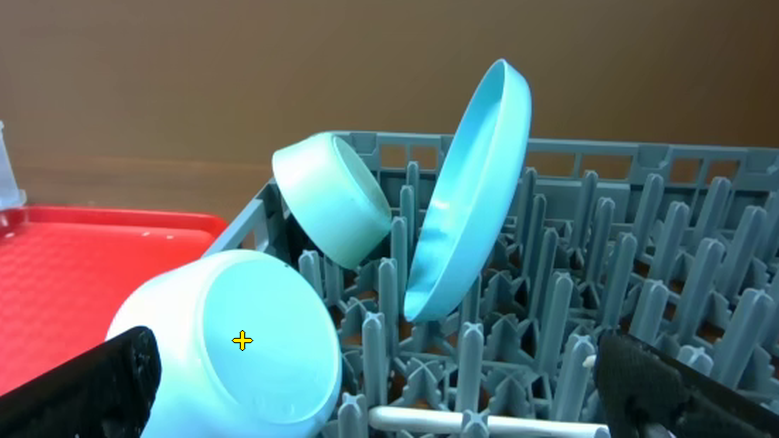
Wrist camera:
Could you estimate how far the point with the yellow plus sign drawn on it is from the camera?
Estimated at 20.8 cm.

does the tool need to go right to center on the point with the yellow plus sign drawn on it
No.

